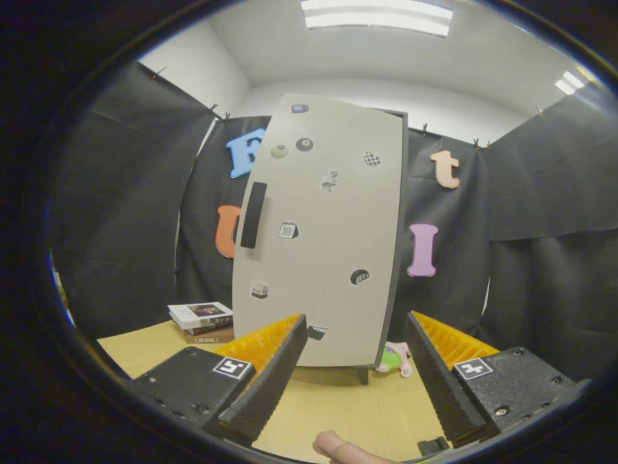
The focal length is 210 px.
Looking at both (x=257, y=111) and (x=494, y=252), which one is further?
(x=257, y=111)

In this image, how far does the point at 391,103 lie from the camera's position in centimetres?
112.7

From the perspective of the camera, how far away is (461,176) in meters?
0.923

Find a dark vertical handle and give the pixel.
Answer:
(253, 214)

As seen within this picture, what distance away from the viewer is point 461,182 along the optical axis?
92.0cm

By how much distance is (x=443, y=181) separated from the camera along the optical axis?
94.5cm

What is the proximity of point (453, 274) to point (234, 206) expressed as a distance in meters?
1.257

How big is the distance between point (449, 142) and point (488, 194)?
17.92 inches

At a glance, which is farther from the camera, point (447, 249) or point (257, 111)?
point (257, 111)

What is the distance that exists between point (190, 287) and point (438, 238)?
1.449 metres

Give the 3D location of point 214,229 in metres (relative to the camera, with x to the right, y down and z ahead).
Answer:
(-0.547, -0.020, 1.093)

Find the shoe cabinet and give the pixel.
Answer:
(321,232)

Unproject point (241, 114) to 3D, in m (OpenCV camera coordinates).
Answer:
(-0.654, -1.145, 1.451)

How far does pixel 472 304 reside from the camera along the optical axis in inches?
31.41

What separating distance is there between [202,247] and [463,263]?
57.14 inches

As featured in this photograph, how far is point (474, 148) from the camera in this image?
90.4cm

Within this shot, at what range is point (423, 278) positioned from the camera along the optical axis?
912 mm

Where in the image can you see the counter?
(347, 406)

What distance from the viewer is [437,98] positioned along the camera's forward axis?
3.424 feet
